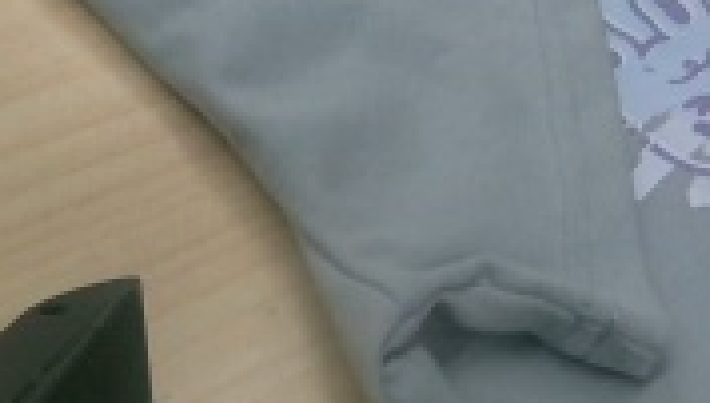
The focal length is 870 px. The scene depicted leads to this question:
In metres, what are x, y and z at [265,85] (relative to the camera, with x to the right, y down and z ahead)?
(-0.018, -0.024, 0.182)

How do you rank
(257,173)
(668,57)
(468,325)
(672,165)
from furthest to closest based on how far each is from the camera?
(668,57), (672,165), (257,173), (468,325)

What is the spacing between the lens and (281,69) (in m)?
0.19

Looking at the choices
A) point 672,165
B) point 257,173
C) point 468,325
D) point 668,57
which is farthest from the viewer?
point 668,57

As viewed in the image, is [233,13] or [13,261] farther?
[233,13]

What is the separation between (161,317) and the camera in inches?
6.39

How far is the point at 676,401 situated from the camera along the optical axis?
15.5 cm

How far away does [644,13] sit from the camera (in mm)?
225

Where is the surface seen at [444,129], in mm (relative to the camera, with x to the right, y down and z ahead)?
(20, -15, 191)

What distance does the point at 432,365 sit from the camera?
0.480 ft

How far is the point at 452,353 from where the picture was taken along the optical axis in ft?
0.51

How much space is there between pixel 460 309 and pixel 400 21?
0.09 meters

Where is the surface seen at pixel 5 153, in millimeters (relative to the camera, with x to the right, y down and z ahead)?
(-71, -9, 181)

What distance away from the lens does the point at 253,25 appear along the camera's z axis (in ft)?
0.62

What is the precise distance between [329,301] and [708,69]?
0.12 meters

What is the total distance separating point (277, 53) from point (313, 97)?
1.3 cm

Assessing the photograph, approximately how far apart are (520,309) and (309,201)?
0.04 metres

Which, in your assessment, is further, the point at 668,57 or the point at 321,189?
the point at 668,57

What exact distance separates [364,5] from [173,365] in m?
0.10

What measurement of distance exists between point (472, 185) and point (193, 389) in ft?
0.23

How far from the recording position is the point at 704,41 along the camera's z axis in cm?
22.1

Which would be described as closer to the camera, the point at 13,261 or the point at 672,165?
the point at 13,261

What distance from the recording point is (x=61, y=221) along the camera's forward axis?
0.17 meters
